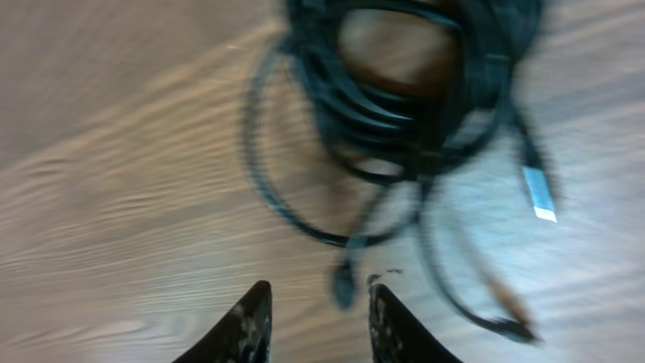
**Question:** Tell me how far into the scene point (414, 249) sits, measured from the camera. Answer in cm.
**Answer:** 17.9 centimeters.

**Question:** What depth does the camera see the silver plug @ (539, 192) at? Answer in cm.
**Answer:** 14.6 centimeters.

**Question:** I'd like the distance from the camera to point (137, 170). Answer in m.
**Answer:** 0.208 meters.

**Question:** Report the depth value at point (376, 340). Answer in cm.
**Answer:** 8.3 centimeters.

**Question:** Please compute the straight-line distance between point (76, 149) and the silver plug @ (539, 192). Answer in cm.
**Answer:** 27.0 centimeters.

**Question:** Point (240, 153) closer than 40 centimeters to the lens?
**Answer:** Yep.

